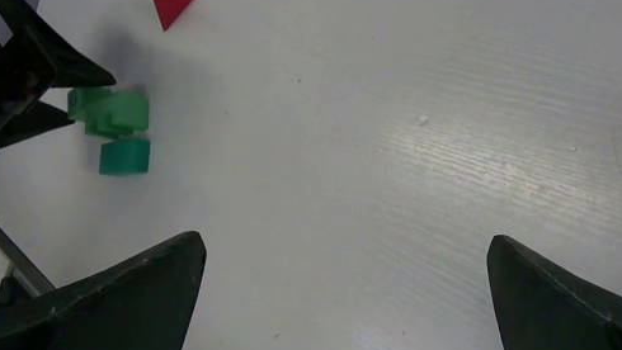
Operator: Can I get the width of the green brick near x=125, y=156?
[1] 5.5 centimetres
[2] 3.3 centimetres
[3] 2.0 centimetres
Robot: [2] 3.3 centimetres
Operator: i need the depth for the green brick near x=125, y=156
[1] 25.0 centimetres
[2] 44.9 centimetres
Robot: [2] 44.9 centimetres
